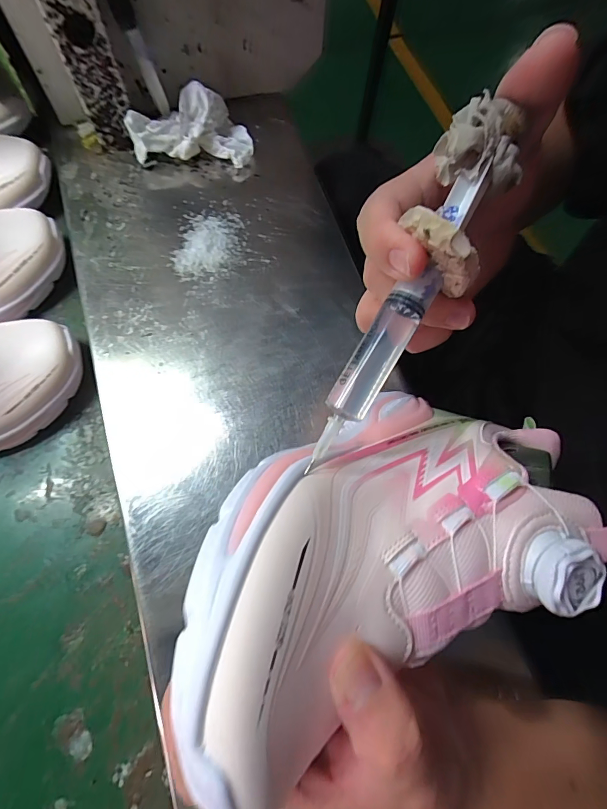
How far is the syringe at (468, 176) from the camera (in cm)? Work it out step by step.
Edge pixels: (481, 94), (326, 451)
Actual size ≈ 14.6 cm
Size in pixels = √((481 - 326)² + (451 - 94)²) = 389 px
Focal length ≈ 400 px
Distance = focal length × actual size / size in pixels = 400 × 14.6 / 389 = 15.0 cm
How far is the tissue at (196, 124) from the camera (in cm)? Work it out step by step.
Edge pixels: (126, 127), (246, 128)
Actual size ≈ 11.3 cm
Size in pixels = √((246 - 126)² + (128 - 127)²) = 120 px
Distance = focal length × actual size / size in pixels = 400 × 11.3 / 120 = 37.7 cm
